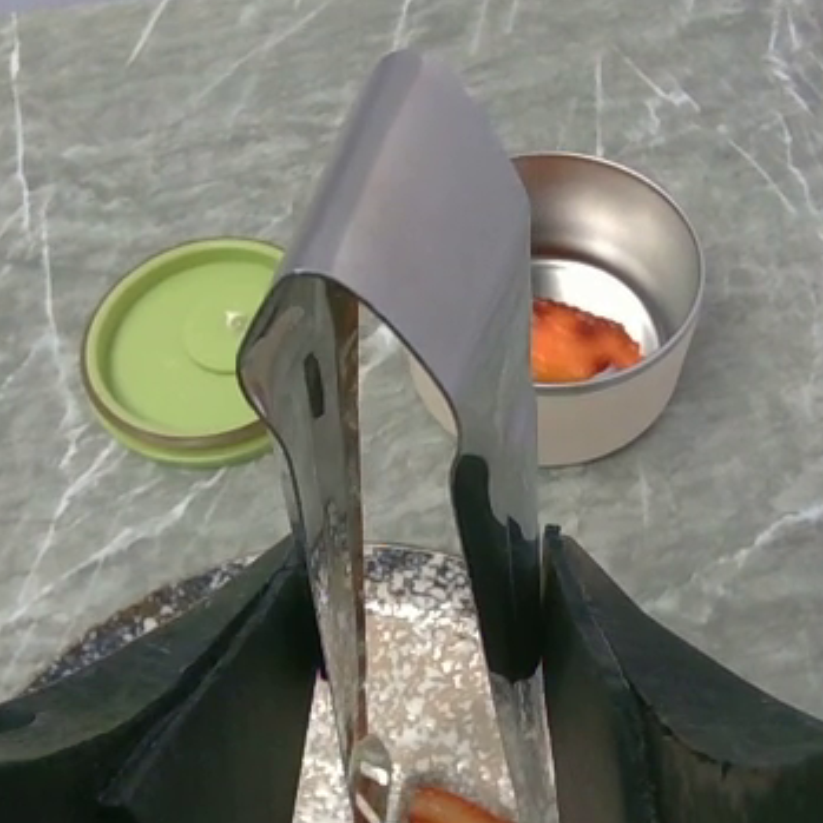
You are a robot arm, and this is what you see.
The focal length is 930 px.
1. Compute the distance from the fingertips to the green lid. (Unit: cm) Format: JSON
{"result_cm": 28.9}
